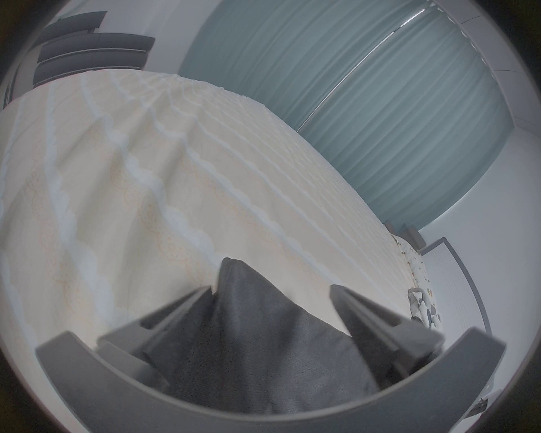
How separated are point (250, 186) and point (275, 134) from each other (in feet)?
1.311

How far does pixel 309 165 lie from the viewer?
506mm

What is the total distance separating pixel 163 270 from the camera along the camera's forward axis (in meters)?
0.080

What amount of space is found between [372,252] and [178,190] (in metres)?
0.499

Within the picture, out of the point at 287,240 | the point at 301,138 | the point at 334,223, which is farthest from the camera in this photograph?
the point at 301,138

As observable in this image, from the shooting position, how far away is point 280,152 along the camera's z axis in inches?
14.90

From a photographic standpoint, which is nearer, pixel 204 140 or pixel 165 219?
pixel 165 219

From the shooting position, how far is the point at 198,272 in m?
0.095

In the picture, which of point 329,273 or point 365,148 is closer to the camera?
point 329,273

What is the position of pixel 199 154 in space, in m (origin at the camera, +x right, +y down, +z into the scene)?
(-0.091, -0.080, 0.169)

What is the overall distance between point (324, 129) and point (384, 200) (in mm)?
918

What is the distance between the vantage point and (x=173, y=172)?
126 mm

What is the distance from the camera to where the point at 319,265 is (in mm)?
188

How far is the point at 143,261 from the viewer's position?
2.91 inches

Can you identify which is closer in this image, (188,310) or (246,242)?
(188,310)

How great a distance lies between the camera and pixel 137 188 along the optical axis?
0.093 meters

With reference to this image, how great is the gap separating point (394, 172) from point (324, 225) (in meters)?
1.404

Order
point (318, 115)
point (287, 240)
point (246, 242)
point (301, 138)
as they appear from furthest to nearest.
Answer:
point (318, 115), point (301, 138), point (287, 240), point (246, 242)

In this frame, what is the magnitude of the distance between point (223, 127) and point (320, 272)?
1.021ft

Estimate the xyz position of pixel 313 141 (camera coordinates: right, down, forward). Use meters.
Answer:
(0.392, -0.671, 1.188)

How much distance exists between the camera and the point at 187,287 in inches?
3.33

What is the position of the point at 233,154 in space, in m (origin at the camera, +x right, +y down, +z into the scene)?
(-0.059, -0.100, 0.221)

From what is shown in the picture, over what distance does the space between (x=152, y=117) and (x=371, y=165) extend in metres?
1.504
